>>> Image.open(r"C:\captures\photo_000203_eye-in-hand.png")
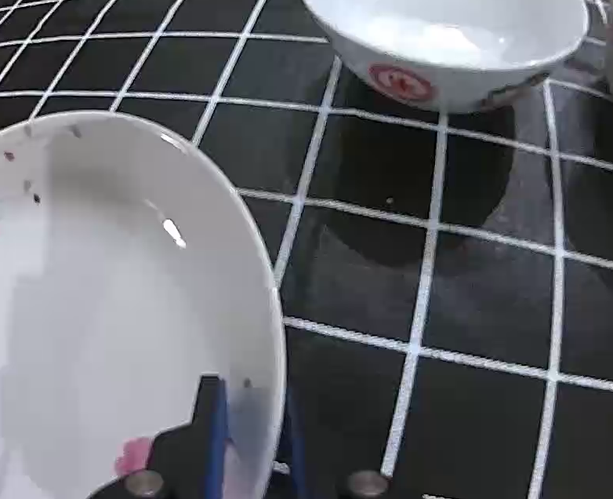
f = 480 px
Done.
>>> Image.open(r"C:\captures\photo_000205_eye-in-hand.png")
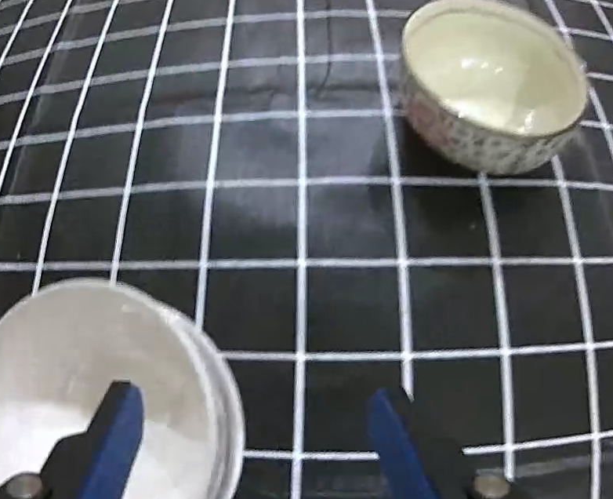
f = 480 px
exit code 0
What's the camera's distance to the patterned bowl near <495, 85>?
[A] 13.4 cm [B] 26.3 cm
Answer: B
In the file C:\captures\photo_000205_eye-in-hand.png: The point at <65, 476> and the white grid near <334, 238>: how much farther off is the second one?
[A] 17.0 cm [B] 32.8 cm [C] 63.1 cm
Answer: A
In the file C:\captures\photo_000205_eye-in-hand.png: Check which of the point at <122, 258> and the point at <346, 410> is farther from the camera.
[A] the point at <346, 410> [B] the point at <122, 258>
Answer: B
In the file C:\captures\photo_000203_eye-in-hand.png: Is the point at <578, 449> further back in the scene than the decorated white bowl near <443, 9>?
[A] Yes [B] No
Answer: B
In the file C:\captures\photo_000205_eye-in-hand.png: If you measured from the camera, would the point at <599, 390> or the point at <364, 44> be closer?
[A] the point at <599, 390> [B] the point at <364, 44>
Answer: A
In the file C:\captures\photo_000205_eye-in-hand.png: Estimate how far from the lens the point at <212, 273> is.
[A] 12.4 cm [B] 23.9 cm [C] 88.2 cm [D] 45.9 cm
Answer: B
